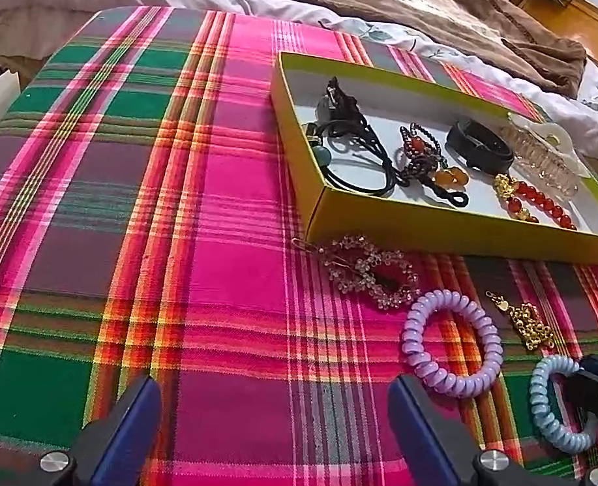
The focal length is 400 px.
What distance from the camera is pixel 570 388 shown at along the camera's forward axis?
0.525ft

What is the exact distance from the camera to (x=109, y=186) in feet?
0.582

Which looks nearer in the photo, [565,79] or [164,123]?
[164,123]

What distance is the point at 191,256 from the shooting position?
163mm

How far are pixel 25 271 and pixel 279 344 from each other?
4.24 inches

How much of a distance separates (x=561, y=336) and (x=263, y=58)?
305mm

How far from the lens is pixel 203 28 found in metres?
0.344

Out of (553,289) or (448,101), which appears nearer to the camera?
(553,289)

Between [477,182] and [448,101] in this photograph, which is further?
[448,101]

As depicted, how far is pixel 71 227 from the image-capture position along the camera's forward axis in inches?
6.14

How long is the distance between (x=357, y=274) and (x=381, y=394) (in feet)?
0.173

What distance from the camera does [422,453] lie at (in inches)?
3.36

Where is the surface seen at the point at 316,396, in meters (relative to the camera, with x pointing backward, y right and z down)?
(-0.136, 0.007, 0.055)

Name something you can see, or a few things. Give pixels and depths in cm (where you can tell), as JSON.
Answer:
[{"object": "gold chain", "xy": [530, 323]}, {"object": "sparkly brooch", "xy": [370, 268], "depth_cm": 17.2}, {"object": "plaid cloth", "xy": [152, 209], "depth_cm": 17.5}, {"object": "light blue coil bracelet", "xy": [553, 411]}, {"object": "purple coil bracelet", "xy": [453, 343]}, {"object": "yellow-green tray", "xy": [465, 245], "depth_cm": 20.1}]

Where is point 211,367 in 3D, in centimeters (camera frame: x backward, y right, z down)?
(-13.3, -3.0, 4.3)

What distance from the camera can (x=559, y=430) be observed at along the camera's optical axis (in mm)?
141

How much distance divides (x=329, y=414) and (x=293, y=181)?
11.7 centimetres

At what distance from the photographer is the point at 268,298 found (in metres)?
0.159
